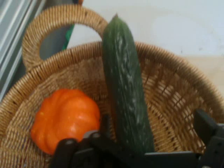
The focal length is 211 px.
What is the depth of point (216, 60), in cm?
31.3
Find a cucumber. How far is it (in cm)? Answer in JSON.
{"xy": [127, 101], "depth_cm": 15.1}
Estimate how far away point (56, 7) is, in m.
0.208
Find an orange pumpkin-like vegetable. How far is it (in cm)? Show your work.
Pixel: (65, 119)
Edges: (31, 137), (93, 100)
Size in pixels = √((93 - 31)² + (137 - 100)²) = 72 px
Actual size ≈ 7.5 cm
Distance from the camera = focal length × actual size / size in pixels = 211 × 7.5 / 72 = 22.0 cm
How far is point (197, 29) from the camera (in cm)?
33.6
